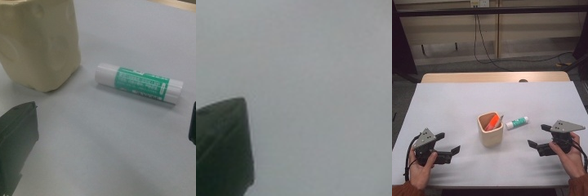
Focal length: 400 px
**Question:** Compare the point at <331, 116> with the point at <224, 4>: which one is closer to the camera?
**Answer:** the point at <331, 116>

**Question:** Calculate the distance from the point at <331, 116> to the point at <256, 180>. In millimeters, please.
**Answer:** 45 mm

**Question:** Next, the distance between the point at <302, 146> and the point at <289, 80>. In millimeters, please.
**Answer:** 41 mm

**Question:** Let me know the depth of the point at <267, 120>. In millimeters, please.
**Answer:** 185 mm

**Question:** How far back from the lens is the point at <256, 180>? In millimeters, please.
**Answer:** 164 mm

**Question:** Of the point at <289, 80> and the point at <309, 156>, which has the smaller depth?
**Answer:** the point at <309, 156>

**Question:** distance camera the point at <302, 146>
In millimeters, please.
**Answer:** 175 mm

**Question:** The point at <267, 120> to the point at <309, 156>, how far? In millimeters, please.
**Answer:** 27 mm

